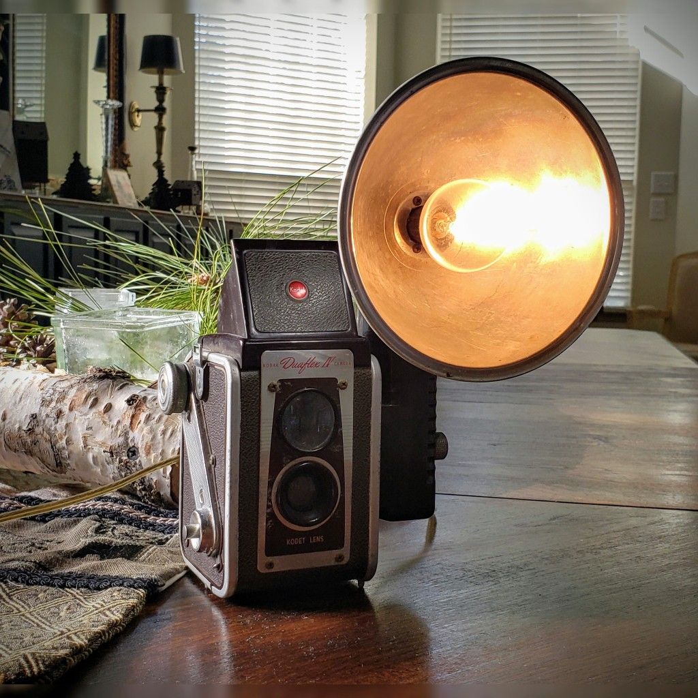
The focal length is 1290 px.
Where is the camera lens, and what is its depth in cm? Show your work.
Pixel: (307, 493)
Edge pixels: (290, 523), (323, 464)
Span in the image = √((323 − 290)² + (523 − 464)²) = 68 px
True span ≈ 2.5 cm
Depth = focal length × true span ÷ span in the image = 1290 × 2.5 ÷ 68 = 47.4 cm
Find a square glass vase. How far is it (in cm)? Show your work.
Pixel: (125, 339)
Edge pixels: (56, 343), (198, 335)
Span in the image = √((198 − 56)² + (343 − 335)²) = 142 px
True span ≈ 7.5 cm
Depth = focal length × true span ÷ span in the image = 1290 × 7.5 ÷ 142 = 68.1 cm
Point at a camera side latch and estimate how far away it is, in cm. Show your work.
Pixel: (194, 447)
Edge pixels: (178, 364), (210, 555)
Span in the image = √((210 − 178)² + (555 − 364)²) = 194 px
True span ≈ 7.5 cm
Depth = focal length × true span ÷ span in the image = 1290 × 7.5 ÷ 194 = 49.9 cm
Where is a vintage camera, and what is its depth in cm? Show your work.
Pixel: (427, 300)
Edge pixels: (196, 573), (569, 91)
Span in the image = √((569 − 196)² + (573 − 91)²) = 609 px
True span ≈ 23.2 cm
Depth = focal length × true span ÷ span in the image = 1290 × 23.2 ÷ 609 = 49.1 cm
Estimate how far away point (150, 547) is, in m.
0.527
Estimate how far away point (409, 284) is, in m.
0.503
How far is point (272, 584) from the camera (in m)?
0.479
